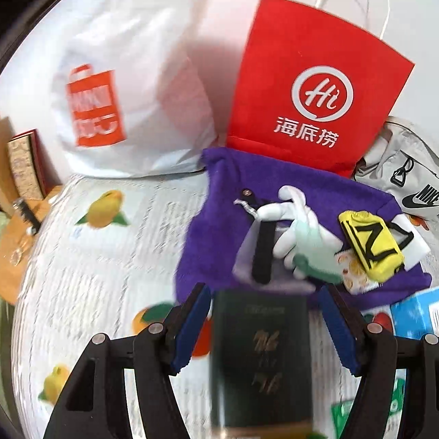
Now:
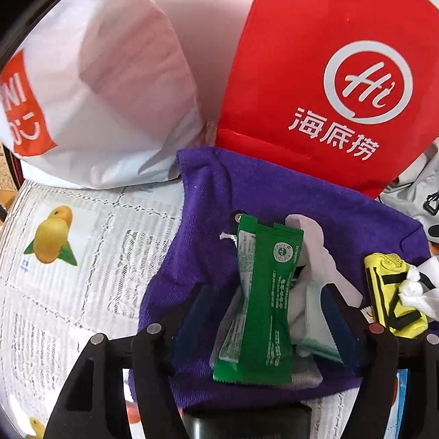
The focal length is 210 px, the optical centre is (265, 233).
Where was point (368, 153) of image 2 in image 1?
[332, 142]
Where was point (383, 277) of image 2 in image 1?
[356, 227]
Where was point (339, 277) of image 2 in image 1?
[320, 227]
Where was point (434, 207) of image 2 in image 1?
[400, 179]
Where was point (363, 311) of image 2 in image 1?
[345, 253]
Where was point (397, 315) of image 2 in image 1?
[374, 253]
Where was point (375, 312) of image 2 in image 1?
[355, 252]
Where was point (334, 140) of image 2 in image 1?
[306, 135]
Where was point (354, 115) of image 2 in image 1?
[316, 116]
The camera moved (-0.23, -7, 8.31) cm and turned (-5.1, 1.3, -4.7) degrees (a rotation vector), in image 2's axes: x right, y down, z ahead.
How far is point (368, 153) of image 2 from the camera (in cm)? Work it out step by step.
Same point in image 1: (332, 142)
Lens distortion: too large to triangulate
Estimated depth: about 19.3 cm
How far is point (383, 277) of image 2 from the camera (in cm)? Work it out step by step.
Same point in image 1: (356, 227)
Lens distortion: too large to triangulate
Estimated depth: about 19.1 cm
